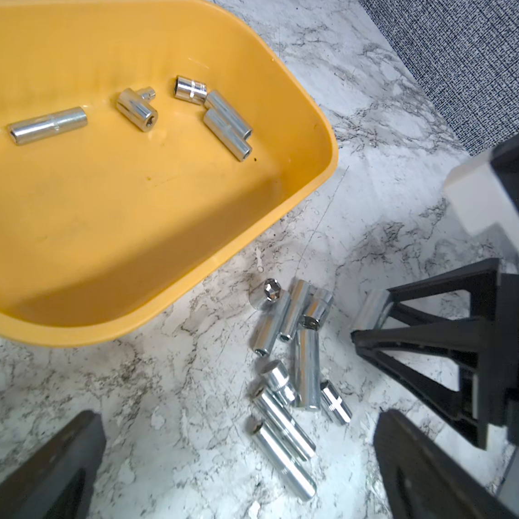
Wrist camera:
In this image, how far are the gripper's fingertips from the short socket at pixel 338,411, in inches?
5.3 in.
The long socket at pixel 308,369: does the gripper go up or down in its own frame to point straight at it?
Down.
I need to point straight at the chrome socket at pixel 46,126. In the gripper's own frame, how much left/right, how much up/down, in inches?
4.5 in left, 2.6 in up.
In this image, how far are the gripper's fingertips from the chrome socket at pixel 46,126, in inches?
7.4 in.
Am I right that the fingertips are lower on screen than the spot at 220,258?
Yes.
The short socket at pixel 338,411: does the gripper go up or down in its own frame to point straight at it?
Down.
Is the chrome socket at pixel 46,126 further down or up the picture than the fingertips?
Up.
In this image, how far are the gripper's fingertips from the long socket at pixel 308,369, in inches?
4.5 in.
